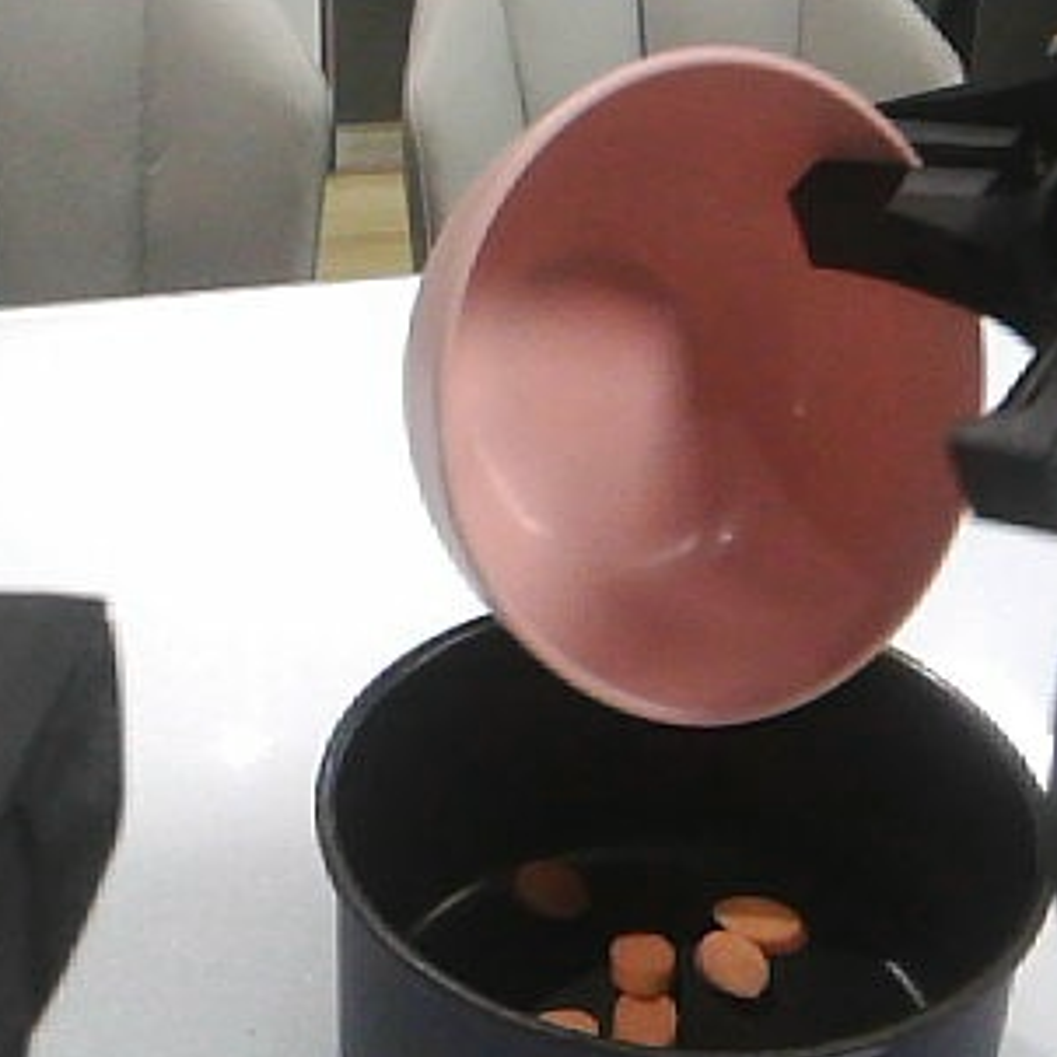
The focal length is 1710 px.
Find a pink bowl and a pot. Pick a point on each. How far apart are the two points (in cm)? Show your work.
Pink bowl: pixel (680, 432), depth ~ 37.6 cm
Pot: pixel (883, 810), depth ~ 45.1 cm
Gap in the image plane ~ 11.8 cm
Depth gap = 45.1 - 37.6 = 7.5 cm
Total distance = sqrt(gap in the image plane**2 + depth gap**2) = sqrt(11.8**2 + 7.5**2) = 14.0 cm
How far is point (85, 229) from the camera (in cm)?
129.7
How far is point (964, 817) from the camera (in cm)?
42.5
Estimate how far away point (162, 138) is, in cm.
127.7
